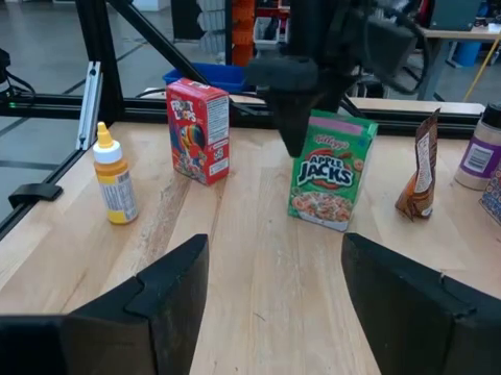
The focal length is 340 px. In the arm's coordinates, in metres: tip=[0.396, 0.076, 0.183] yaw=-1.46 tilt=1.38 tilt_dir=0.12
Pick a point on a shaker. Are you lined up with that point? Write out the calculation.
Shaker: at (491, 147)
Going straight down, the gripper lands: below the picture
Gap right in the picture ≈ 0.301 m
Gap up in the picture ≈ 0.309 m
Picture right, in the arm's axes = (cos(yaw), sin(yaw)) = (cos(-1.46), sin(-1.46)) = (0.111, -0.994)
Picture up, in the arm's axes = (-sin(yaw), cos(yaw)) = (0.994, 0.111)
Move = gap right · picture right + gap up · picture up = 0.301 · (0.111, -0.994) + 0.309 · (0.994, 0.111) = (0.341, -0.265) m
Target = tip + move = (0.396, 0.076) + (0.341, -0.265) = (0.737, -0.189) m
Length of the move = √(0.341² + (-0.265)²) = 0.432 m
Lined up (within 0.02 m)? 0.432 ≥ 0.02, so no
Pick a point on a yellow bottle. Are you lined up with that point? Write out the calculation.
Yellow bottle: at (116, 177)
Going straight down, the gripper lands: below the picture
Gap right in the picture ≈ -0.146 m
Gap up in the picture ≈ 0.228 m
Picture right, in the arm's axes = (cos(yaw), sin(yaw)) = (cos(-1.46), sin(-1.46)) = (0.111, -0.994)
Picture up, in the arm's axes = (-sin(yaw), cos(yaw)) = (0.994, 0.111)
Move = gap right · picture right + gap up · picture up = -0.146 · (0.111, -0.994) + 0.228 · (0.994, 0.111) = (0.210, 0.170) m
Target = tip + move = (0.396, 0.076) + (0.210, 0.170) = (0.606, 0.246) m
Length of the move = √(0.210² + 0.170²) = 0.270 m
Lined up (within 0.02 m)? 0.270 ≥ 0.02, so no
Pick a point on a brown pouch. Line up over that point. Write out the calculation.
Brown pouch: at (418, 181)
Going straight down, the gripper lands: below the picture
Gap right in the picture ≈ 0.181 m
Gap up in the picture ≈ 0.240 m
Picture right, in the arm's axes = (cos(yaw), sin(yaw)) = (cos(-1.46), sin(-1.46)) = (0.111, -0.994)
Picture up, in the arm's axes = (-sin(yaw), cos(yaw)) = (0.994, 0.111)
Move = gap right · picture right + gap up · picture up = 0.181 · (0.111, -0.994) + 0.240 · (0.994, 0.111) = (0.259, -0.153) m
Target = tip + move = (0.396, 0.076) + (0.259, -0.153) = (0.655, -0.077) m
Length of the move = √(0.259² + (-0.153)²) = 0.301 m
Lined up already (within 0.02 m)? 0.301 ≥ 0.02, so no
